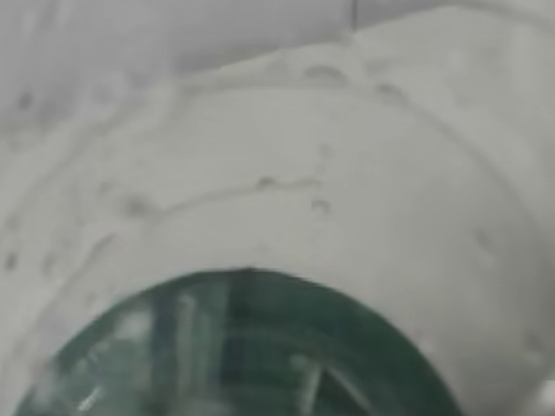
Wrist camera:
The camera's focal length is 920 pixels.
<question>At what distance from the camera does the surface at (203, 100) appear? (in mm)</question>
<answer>425 mm</answer>
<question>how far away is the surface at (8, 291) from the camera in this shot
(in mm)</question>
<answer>318 mm</answer>
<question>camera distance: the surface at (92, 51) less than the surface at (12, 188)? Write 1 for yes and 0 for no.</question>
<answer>0</answer>
